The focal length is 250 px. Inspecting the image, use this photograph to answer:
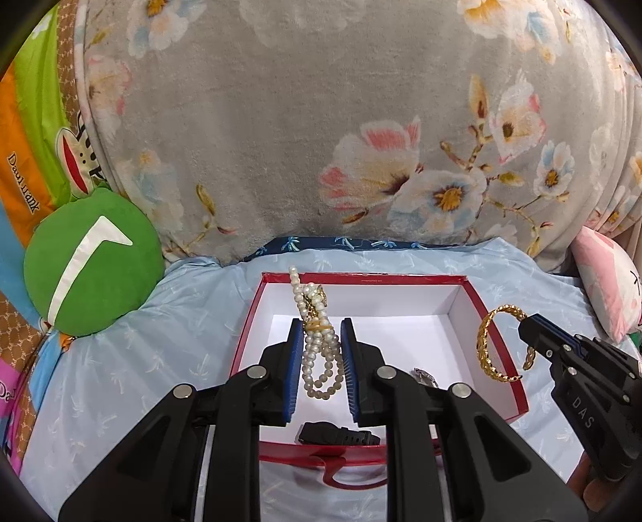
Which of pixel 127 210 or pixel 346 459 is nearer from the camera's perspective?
pixel 346 459

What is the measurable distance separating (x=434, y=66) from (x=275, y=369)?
0.43 m

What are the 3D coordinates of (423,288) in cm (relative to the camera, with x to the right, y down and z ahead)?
(16.3, 4.4, 37.0)

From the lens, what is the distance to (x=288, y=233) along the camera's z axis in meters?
0.50

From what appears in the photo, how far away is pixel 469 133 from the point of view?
1.110ft

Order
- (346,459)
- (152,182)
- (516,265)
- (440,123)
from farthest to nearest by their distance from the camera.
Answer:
(516,265)
(152,182)
(440,123)
(346,459)

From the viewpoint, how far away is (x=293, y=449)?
17.1 cm

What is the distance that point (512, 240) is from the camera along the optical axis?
1.675 feet

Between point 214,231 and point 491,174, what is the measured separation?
58.4 cm

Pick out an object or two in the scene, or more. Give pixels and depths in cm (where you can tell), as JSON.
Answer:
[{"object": "grey floral blanket", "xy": [321, 120], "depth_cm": 33.5}, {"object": "open red box", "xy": [360, 277], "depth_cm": 36.2}, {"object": "pink pillow", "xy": [606, 280]}, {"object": "black strap", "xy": [336, 433], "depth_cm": 22.2}, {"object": "white pearl bracelet", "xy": [317, 345]}, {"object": "bangle", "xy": [483, 351]}]

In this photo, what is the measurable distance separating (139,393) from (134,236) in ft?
1.07

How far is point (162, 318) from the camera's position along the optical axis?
15.13 inches

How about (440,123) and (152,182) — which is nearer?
(440,123)

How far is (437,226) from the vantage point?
491mm

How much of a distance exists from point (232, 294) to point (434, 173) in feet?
1.42

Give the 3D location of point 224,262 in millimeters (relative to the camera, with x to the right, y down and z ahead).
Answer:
(-220, 3, 538)

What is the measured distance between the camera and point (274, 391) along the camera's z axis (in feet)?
0.23

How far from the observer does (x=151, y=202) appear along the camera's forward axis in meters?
0.43
